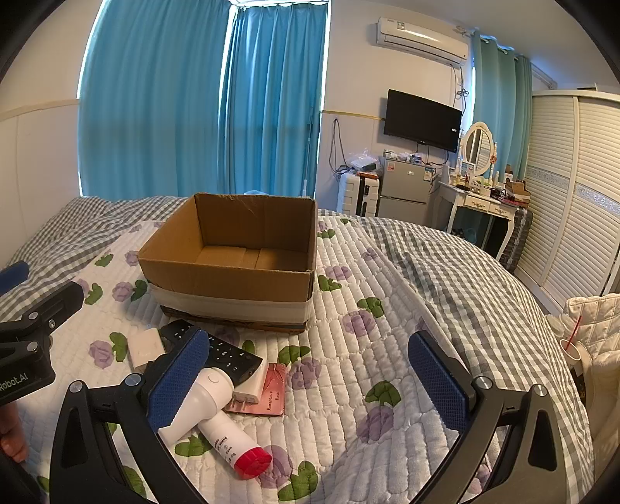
What is the true 3D distance from the white plug seen at (250, 388) to the white square adapter seen at (144, 347)?
Options: 14.7cm | 23.8cm
14.7cm
In the actual world, the bottle seen at (217, 417) is how far from the surface at (430, 270)?
Options: 37.0cm | 68.5cm | 126.9cm | 20.0cm
37.0cm
How much farther from the camera is the surface at (430, 270) than the remote seen at (229, 353)?
Options: 12.9cm | 26.5cm
12.9cm
Distance between the pink card seen at (271, 392) and the remote seen at (229, 353) please
Options: 3.1cm | 6.4cm | 9.2cm | 4.4cm
6.4cm
What's the depth to the pink card seen at (271, 392)?
Options: 15.3cm | 23.4cm | 10.0cm | 6.5cm
23.4cm
